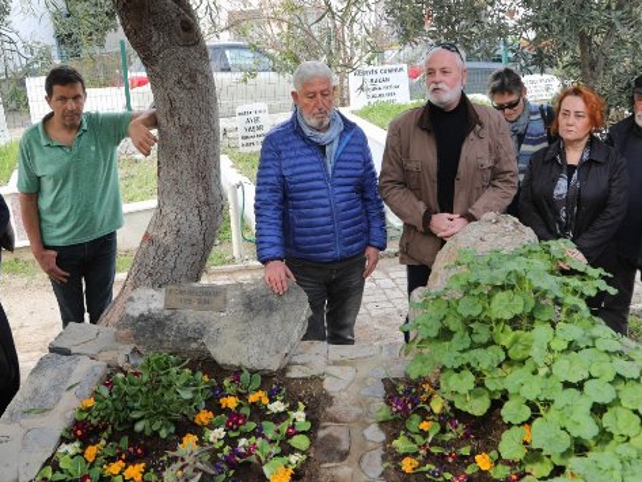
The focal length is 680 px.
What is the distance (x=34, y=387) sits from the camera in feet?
11.3

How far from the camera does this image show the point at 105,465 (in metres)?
2.85

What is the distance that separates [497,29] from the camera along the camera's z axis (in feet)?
15.6

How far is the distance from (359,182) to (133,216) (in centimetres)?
461

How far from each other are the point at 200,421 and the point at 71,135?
6.68 ft

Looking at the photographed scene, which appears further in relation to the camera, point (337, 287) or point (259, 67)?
point (259, 67)

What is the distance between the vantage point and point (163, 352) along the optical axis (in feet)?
11.6

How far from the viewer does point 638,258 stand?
161 inches

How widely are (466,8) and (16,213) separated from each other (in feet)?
17.5

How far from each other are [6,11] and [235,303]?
3320mm

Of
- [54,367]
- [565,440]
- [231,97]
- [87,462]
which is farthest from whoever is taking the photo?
[231,97]

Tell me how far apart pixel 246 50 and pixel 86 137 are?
9.32 meters

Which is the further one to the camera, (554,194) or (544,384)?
(554,194)

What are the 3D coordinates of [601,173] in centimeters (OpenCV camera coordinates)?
(156, -38, 377)

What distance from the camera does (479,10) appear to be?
4.77 m

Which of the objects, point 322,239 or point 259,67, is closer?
point 322,239

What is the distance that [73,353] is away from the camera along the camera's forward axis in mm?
3740

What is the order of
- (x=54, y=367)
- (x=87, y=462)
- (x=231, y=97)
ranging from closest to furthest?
(x=87, y=462)
(x=54, y=367)
(x=231, y=97)

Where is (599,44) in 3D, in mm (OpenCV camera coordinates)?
(1924, -1360, 4713)

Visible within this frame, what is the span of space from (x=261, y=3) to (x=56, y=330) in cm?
754

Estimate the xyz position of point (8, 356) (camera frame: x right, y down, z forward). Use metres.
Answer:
(-1.42, 0.52, 3.05)

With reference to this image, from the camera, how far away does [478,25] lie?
189 inches

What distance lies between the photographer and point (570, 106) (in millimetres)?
3759
